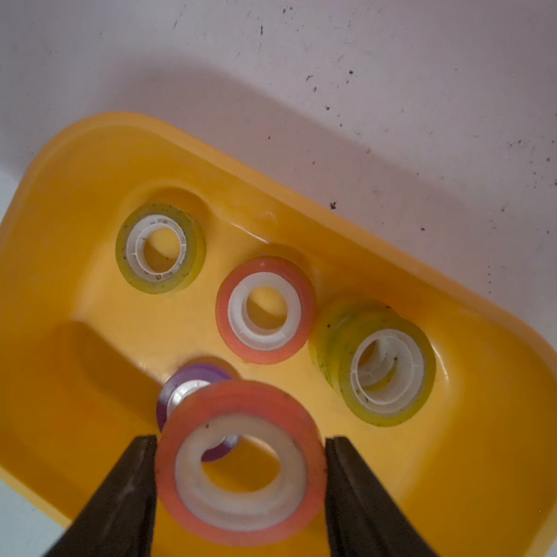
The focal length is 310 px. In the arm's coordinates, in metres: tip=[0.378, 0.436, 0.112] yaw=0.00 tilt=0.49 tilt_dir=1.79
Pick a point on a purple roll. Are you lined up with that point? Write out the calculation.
Purple roll: at (188, 381)
Spot straight below the gripper: (270, 370)
Gap right in the image ≈ -0.049 m
Gap up in the image ≈ -0.005 m
Image right, in the arm's axes = (cos(yaw), sin(yaw)) = (cos(0.00), sin(0.00)) = (1.000, 0.000)
Image up, in the arm's axes = (-sin(yaw), cos(yaw)) = (0.000, 1.000)
Move = gap right · image right + gap up · image up = -0.049 · (1.000, 0.000) + (-0.005) · (0.000, 1.000) = (-0.049, -0.005) m
Goal = tip + move = (0.378, 0.436) + (-0.049, -0.005) = (0.329, 0.431) m
Length of the move = √((-0.049)² + (-0.005)²) = 0.049 m
Lined up (within 0.02 m)? 0.049 ≥ 0.02, so no
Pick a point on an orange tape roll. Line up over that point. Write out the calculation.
Orange tape roll: at (240, 395)
Spot straight below the gripper: (270, 370)
Gap right in the image ≈ -0.003 m
Gap up in the image ≈ 0.020 m (measured in the arm's xy plane; from this camera angle, the point appears below the landing spot)
Image right, in the arm's axes = (cos(yaw), sin(yaw)) = (cos(0.00), sin(0.00)) = (1.000, 0.000)
Image up, in the arm's axes = (-sin(yaw), cos(yaw)) = (0.000, 1.000)
Move = gap right · image right + gap up · image up = -0.003 · (1.000, 0.000) + 0.020 · (0.000, 1.000) = (-0.003, 0.020) m
Goal = tip + move = (0.378, 0.436) + (-0.003, 0.020) = (0.375, 0.456) m
Length of the move = √((-0.003)² + 0.020²) = 0.02022 m
Lined up to begin with (within 0.02 m)? 0.02022 ≥ 0.02, so no
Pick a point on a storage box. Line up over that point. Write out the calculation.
Storage box: at (492, 434)
Spot straight below the gripper: (270, 370)
Gap right in the image ≈ 0.104 m
Gap up in the image ≈ -0.015 m
Image right, in the arm's axes = (cos(yaw), sin(yaw)) = (cos(0.00), sin(0.00)) = (1.000, 0.000)
Image up, in the arm's axes = (-sin(yaw), cos(yaw)) = (0.000, 1.000)
Move = gap right · image right + gap up · image up = 0.104 · (1.000, 0.000) + (-0.015) · (0.000, 1.000) = (0.104, -0.015) m
Goal = tip + move = (0.378, 0.436) + (0.104, -0.015) = (0.482, 0.421) m
Length of the move = √(0.104² + (-0.015)²) = 0.105 m
Lined up to begin with (within 0.02 m)? 0.105 ≥ 0.02, so no
